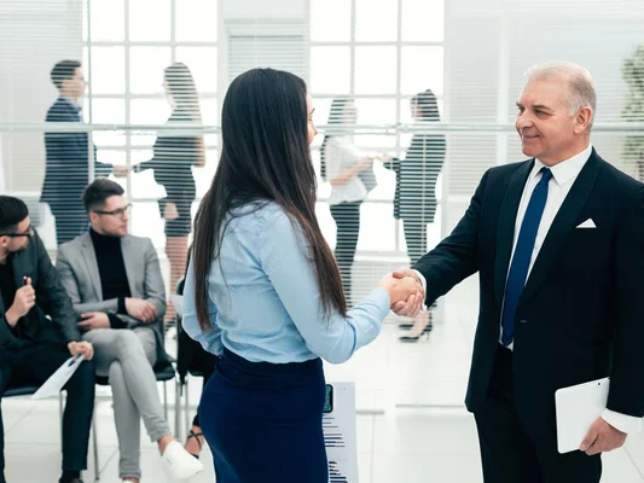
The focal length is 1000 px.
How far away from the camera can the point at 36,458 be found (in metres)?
4.54

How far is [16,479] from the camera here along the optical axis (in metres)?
4.26

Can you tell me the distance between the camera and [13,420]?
16.6 feet

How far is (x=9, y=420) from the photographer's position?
505 centimetres

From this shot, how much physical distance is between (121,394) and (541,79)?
2442mm

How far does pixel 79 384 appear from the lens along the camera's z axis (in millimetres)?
4160

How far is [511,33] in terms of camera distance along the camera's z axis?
4.94 meters

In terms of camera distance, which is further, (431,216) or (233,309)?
(431,216)

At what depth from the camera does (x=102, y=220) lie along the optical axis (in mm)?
4613

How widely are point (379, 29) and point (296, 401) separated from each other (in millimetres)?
3079

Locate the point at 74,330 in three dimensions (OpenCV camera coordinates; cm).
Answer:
(-107, 38, 432)

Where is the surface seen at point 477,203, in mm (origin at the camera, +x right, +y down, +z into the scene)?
(439, -107, 2838)

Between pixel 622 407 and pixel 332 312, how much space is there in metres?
0.79

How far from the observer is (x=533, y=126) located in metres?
2.50

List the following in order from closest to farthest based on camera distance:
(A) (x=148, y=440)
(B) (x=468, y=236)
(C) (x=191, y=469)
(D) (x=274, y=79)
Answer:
1. (D) (x=274, y=79)
2. (B) (x=468, y=236)
3. (C) (x=191, y=469)
4. (A) (x=148, y=440)

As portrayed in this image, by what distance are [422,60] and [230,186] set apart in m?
2.95

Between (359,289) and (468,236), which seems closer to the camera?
(468,236)

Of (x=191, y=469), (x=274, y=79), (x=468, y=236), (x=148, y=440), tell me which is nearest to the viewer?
(x=274, y=79)

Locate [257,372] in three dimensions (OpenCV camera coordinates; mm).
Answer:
(-145, 297, 2273)

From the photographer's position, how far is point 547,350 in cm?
249

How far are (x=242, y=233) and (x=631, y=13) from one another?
11.2 feet

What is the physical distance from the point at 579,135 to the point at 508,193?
24cm

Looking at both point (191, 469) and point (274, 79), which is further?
point (191, 469)
